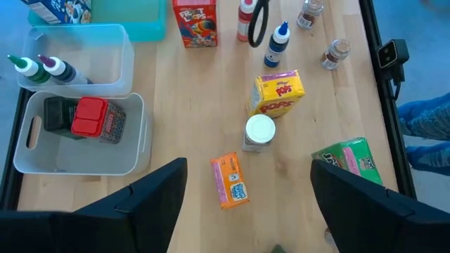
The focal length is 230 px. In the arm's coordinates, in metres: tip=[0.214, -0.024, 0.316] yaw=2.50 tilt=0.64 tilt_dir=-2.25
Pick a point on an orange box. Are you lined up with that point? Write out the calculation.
Orange box: at (230, 186)
Spot straight below the gripper: (231, 187)
Gap right in the image ≈ -0.002 m
Gap up in the image ≈ 0.001 m
Image right, in the arm's axes = (cos(yaw), sin(yaw)) = (cos(2.50), sin(2.50)) = (-0.801, 0.598)
Image up, in the arm's axes = (-sin(yaw), cos(yaw)) = (-0.598, -0.801)
Move = gap right * image right + gap up * image up = -0.002 * (-0.801, 0.598) + 0.001 * (-0.598, -0.801) = (0.001, -0.002) m
Target = tip + move = (0.214, -0.024) + (0.001, -0.002) = (0.215, -0.026) m
Length of the move = sqrt(0.001^2 + (-0.002)^2) = 0.002 m
Lined up (within 0.02 m)? 0.002 < 0.02, so yes
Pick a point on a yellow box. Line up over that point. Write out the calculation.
Yellow box: at (277, 91)
Spot straight below the gripper: (231, 187)
Gap right in the image ≈ 0.069 m
Gap up in the image ≈ 0.138 m
Image right, in the arm's axes = (cos(yaw), sin(yaw)) = (cos(2.50), sin(2.50)) = (-0.801, 0.598)
Image up, in the arm's axes = (-sin(yaw), cos(yaw)) = (-0.598, -0.801)
Move = gap right * image right + gap up * image up = 0.069 * (-0.801, 0.598) + 0.138 * (-0.598, -0.801) = (-0.138, -0.069) m
Target = tip + move = (0.214, -0.024) + (-0.138, -0.069) = (0.076, -0.093) m
Length of the move = sqrt((-0.138)^2 + (-0.069)^2) = 0.154 m
Lined up already (within 0.02 m)? 0.154 >= 0.02, so no
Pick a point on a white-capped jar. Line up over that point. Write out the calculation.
White-capped jar: at (260, 130)
Spot straight below the gripper: (231, 187)
Gap right in the image ≈ 0.045 m
Gap up in the image ≈ 0.084 m
Image right, in the arm's axes = (cos(yaw), sin(yaw)) = (cos(2.50), sin(2.50)) = (-0.801, 0.598)
Image up, in the arm's axes = (-sin(yaw), cos(yaw)) = (-0.598, -0.801)
Move = gap right * image right + gap up * image up = 0.045 * (-0.801, 0.598) + 0.084 * (-0.598, -0.801) = (-0.086, -0.040) m
Target = tip + move = (0.214, -0.024) + (-0.086, -0.040) = (0.128, -0.064) m
Length of the move = sqrt((-0.086)^2 + (-0.040)^2) = 0.095 m
Lined up already (within 0.02 m)? 0.095 >= 0.02, so no
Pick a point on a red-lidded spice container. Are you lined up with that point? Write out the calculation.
Red-lidded spice container: at (100, 117)
Spot straight below the gripper: (231, 187)
Gap right in the image ≈ -0.212 m
Gap up in the image ≈ 0.113 m
Image right, in the arm's axes = (cos(yaw), sin(yaw)) = (cos(2.50), sin(2.50)) = (-0.801, 0.598)
Image up, in the arm's axes = (-sin(yaw), cos(yaw)) = (-0.598, -0.801)
Move = gap right * image right + gap up * image up = -0.212 * (-0.801, 0.598) + 0.113 * (-0.598, -0.801) = (0.102, -0.217) m
Target = tip + move = (0.214, -0.024) + (0.102, -0.217) = (0.316, -0.241) m
Length of the move = sqrt(0.102^2 + (-0.217)^2) = 0.240 m
Lined up (within 0.02 m)? 0.240 >= 0.02, so no
